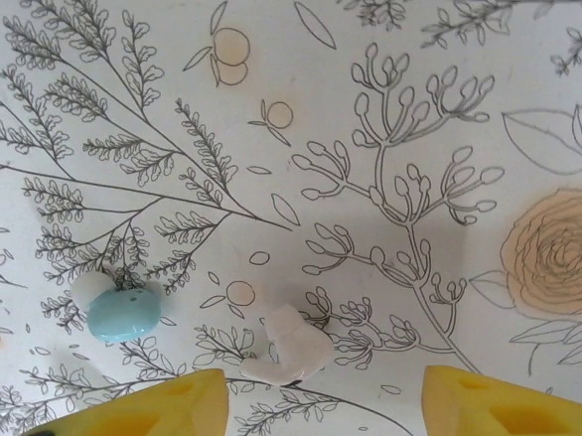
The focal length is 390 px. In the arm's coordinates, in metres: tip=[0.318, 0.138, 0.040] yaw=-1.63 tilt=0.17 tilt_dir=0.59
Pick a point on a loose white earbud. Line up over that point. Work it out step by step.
Loose white earbud: at (288, 358)
Spot straight below the gripper: (333, 323)
Offset right in the image ~ -0.014 m
Offset up in the image ~ -0.008 m
Image right, in the arm's axes = (cos(yaw), sin(yaw)) = (cos(-1.63), sin(-1.63)) = (-0.059, -0.998)
Image up, in the arm's axes = (-sin(yaw), cos(yaw)) = (0.998, -0.059)
Move = offset right * image right + offset up * image up = -0.014 * (-0.059, -0.998) + (-0.008) * (0.998, -0.059) = (-0.007, 0.014) m
Target = tip + move = (0.318, 0.138) + (-0.007, 0.014) = (0.311, 0.152) m
Distance to move = sqrt((-0.007)**2 + 0.014**2) = 0.016 m
Already lined up (within 0.02 m)? 0.016 < 0.02, so yes
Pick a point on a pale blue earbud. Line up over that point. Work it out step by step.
Pale blue earbud: at (121, 310)
Spot straight below the gripper: (333, 323)
Offset right in the image ~ -0.061 m
Offset up in the image ~ 0.010 m
Image right, in the arm's axes = (cos(yaw), sin(yaw)) = (cos(-1.63), sin(-1.63)) = (-0.059, -0.998)
Image up, in the arm's axes = (-sin(yaw), cos(yaw)) = (0.998, -0.059)
Move = offset right * image right + offset up * image up = -0.061 * (-0.059, -0.998) + 0.010 * (0.998, -0.059) = (0.014, 0.060) m
Target = tip + move = (0.318, 0.138) + (0.014, 0.060) = (0.332, 0.198) m
Distance to move = sqrt(0.014**2 + 0.060**2) = 0.062 m
Already lined up (within 0.02 m)? 0.062 >= 0.02, so no
